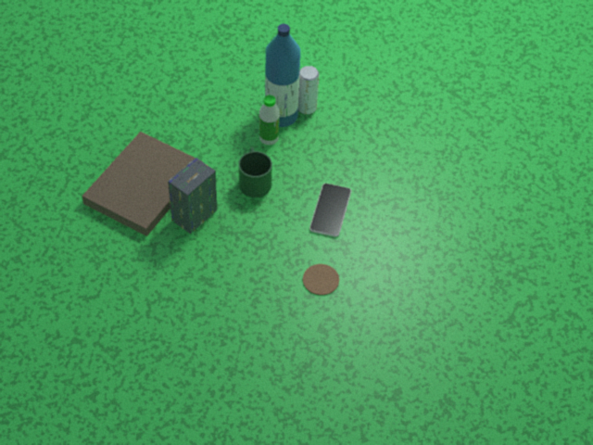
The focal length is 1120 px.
Based on this photo, what's the distance between the mug at (255, 173) and point (141, 171) (centimetres)? Answer: 29 cm
Give the depth of the bottle at (269, 120) relative to the camera. I need it in centimetres. Answer: 282 cm
From where this photo was taken, how far away is the mug at (255, 173) (centimetres)? Answer: 283 cm
Depth estimate for point (553, 170), please. I need it in centimetres. Answer: 288 cm
Tell me the distance between the camera and point (577, 175). I need it in centimetres. Answer: 287 cm
Camera-to-box at (193, 195) range (centimetres)? Answer: 262 cm
So how far away from us is point (458, 413) in this picture (centimetres)? Answer: 245 cm
Estimate how far from the lens the phone at (330, 209) is. I need it in centimetres. Answer: 276 cm
